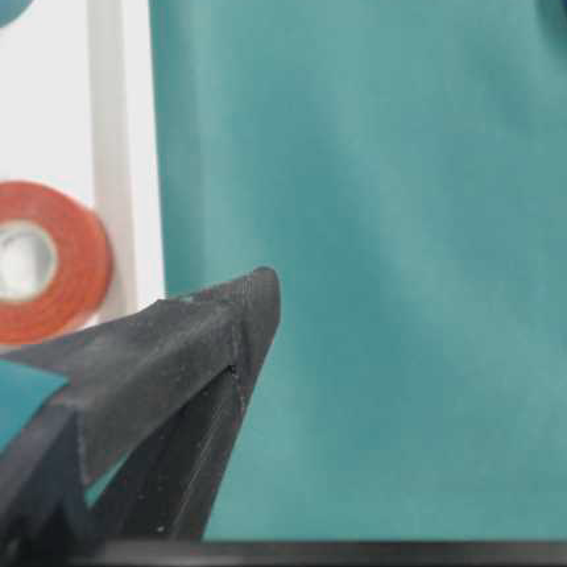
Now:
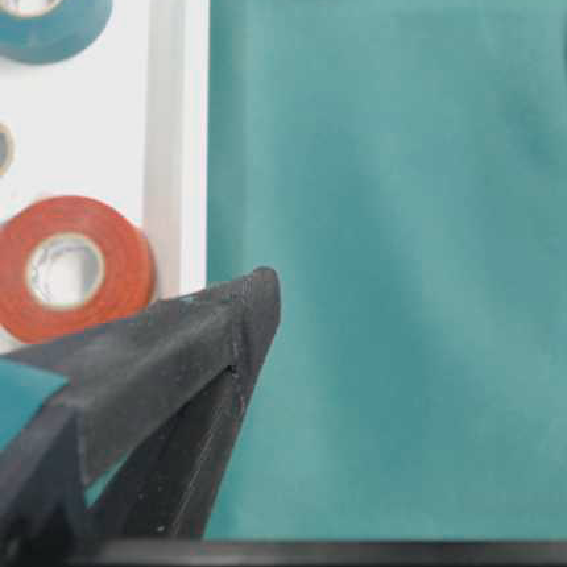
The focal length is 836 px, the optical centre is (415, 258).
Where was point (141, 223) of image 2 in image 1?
[93, 207]
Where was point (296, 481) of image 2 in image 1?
[271, 469]
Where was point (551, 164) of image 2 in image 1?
[525, 124]
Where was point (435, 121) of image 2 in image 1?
[400, 83]
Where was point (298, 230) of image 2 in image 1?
[260, 206]
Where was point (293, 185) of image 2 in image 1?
[252, 158]
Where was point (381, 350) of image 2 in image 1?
[353, 329]
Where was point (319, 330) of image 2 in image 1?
[287, 312]
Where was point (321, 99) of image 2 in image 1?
[277, 63]
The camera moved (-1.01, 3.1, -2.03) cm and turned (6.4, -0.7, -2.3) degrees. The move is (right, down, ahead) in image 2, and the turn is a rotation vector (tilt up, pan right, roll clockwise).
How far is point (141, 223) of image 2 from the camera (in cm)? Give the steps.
Same point in image 1: (93, 207)
Lens distortion: small
Corrected for the turn = (93, 207) rotated by (-6.4, 0.7, 2.3) degrees = (106, 288)
Parallax in y = 288 - 223 = 65 px
Pixels from centre = 288 - 258 = 30 px
Depth = (focal length × move down - pixels from centre × move ahead) / parallax = (836 × 3.1 - 30 × (-2.03)) / 65 = (2591.6 - (-60.9)) / 65 = 2652.5 / 65 = 40.8 cm
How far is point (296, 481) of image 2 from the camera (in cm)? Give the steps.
Same point in image 1: (271, 469)
Lens distortion: small
Corrected for the turn = (271, 469) rotated by (-6.4, 0.7, 2.3) degrees = (266, 565)
Parallax in y = 565 - 481 = 84 px
Pixels from centre = 565 - 258 = 307 px
Depth = (focal length × move down - pixels from centre × move ahead) / parallax = (836 × 3.1 - 307 × (-2.03)) / 84 = (2591.6 - (-623.21)) / 84 = 3214.81 / 84 = 38.3 cm
